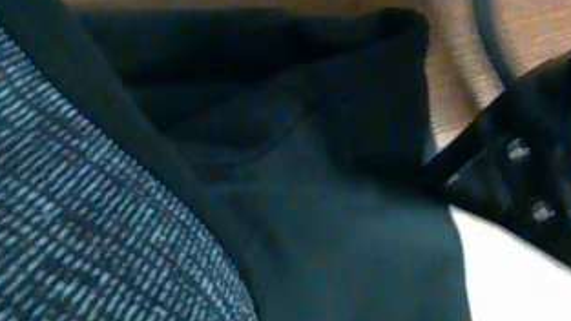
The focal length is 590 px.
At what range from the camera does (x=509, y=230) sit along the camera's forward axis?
21.8cm

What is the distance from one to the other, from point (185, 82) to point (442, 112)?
114mm

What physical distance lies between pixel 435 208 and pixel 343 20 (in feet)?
0.286

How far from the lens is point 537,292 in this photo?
28.6 cm

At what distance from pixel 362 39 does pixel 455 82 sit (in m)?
0.051

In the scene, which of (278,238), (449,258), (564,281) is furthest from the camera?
(564,281)

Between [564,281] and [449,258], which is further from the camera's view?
[564,281]

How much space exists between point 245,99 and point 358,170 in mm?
53

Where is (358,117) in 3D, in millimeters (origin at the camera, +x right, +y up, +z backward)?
(29, 17, -241)

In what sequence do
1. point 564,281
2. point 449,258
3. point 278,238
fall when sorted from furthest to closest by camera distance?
1. point 564,281
2. point 449,258
3. point 278,238

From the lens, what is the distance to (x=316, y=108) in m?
0.236

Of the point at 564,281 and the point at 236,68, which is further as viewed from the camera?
the point at 564,281

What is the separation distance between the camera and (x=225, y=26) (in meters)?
0.227

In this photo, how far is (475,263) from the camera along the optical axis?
10.63 inches

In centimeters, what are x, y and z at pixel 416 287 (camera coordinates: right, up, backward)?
(5.4, -5.3, -24.9)

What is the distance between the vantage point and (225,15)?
227 millimetres

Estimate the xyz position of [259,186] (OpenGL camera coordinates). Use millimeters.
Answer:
(-10, -10, -222)

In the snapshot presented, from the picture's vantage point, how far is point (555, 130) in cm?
17.9

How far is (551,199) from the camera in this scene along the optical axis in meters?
0.198

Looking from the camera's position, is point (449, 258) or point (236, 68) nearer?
point (236, 68)

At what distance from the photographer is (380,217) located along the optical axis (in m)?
0.243

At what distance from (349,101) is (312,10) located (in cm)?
3.9

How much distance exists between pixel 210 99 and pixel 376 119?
6.8 cm
